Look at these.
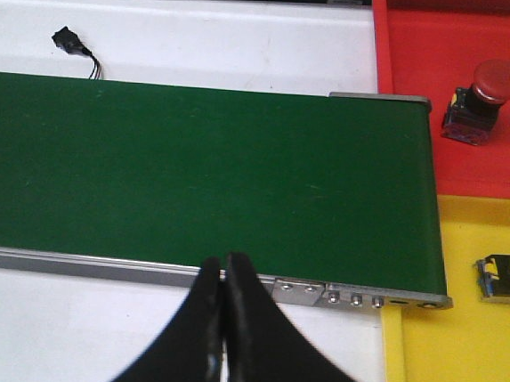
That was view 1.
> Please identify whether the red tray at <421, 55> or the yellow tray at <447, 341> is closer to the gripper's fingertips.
yellow tray
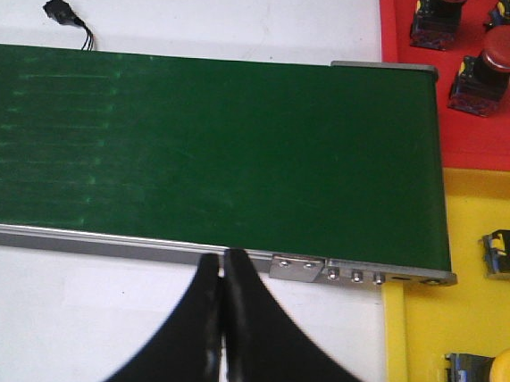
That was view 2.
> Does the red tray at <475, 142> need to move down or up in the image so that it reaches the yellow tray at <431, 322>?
down
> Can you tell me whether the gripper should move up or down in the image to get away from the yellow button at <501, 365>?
up
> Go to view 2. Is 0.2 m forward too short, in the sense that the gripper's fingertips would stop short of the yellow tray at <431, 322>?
No.
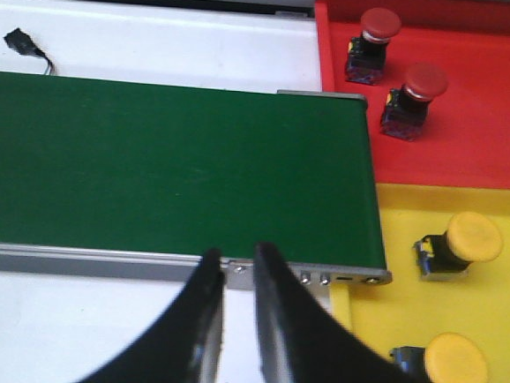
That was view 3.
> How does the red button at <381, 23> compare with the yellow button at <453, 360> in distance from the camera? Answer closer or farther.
farther
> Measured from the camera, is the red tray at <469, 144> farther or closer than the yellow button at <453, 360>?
farther
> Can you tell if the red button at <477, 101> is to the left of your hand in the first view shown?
No.
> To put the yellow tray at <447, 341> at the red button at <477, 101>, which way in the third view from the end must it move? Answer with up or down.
up
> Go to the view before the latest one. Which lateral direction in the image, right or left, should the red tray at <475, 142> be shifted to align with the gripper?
left
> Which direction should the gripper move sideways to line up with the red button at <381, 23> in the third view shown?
right
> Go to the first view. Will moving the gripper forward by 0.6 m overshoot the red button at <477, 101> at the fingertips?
Yes.
